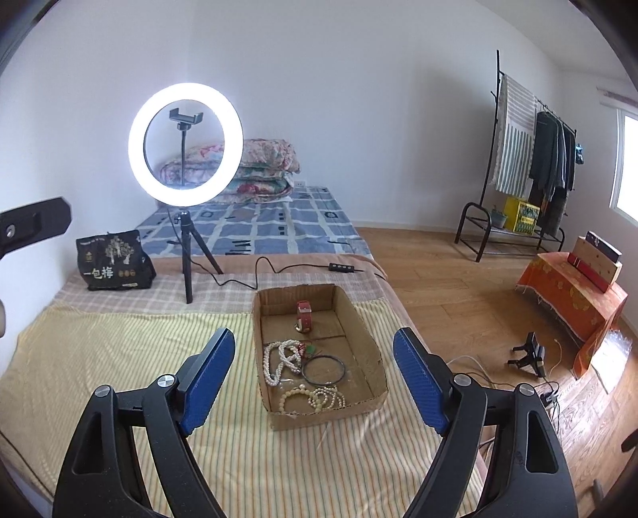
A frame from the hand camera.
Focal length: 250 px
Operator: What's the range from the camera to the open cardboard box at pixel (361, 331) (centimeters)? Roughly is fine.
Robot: About 39 centimeters
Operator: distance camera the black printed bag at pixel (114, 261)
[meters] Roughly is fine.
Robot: About 0.48 meters
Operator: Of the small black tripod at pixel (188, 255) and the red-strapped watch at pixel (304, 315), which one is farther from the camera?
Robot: The small black tripod
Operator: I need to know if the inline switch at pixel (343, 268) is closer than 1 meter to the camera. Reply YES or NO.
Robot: YES
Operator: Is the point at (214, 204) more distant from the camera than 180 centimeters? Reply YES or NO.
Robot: NO
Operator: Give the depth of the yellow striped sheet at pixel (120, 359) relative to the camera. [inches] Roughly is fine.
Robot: About 13 inches
